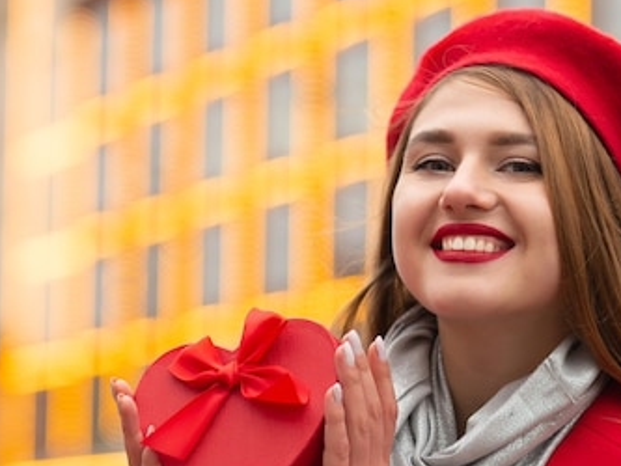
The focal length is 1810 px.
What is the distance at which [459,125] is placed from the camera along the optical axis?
2.35 m

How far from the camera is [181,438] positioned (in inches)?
86.3

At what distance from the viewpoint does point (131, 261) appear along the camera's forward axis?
42.9 m

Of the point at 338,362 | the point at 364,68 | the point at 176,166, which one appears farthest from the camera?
the point at 176,166

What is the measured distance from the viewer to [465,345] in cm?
242

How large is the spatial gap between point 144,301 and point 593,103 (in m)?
40.2

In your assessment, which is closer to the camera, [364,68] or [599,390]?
[599,390]

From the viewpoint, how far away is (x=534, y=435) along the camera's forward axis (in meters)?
2.26

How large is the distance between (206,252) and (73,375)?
20.3 feet

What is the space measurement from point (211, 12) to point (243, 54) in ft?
6.73

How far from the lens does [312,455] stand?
7.08 ft

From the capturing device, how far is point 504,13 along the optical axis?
8.13 feet

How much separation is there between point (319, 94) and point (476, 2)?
6.32 m

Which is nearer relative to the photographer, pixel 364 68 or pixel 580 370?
pixel 580 370

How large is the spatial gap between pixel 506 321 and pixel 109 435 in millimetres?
40926

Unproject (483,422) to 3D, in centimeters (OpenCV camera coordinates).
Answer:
(22, 24, 225)

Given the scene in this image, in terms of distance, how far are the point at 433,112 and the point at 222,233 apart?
37.3 metres

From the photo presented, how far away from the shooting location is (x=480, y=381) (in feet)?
7.97

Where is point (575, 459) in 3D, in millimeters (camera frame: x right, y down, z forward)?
(333, 285, 2272)

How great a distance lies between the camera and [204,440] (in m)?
2.20

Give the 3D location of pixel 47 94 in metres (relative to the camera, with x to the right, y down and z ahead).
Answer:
(-6.91, -3.65, 47.71)

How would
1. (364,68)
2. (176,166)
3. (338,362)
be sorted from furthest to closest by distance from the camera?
(176,166)
(364,68)
(338,362)

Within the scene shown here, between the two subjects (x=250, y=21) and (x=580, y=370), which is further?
(x=250, y=21)
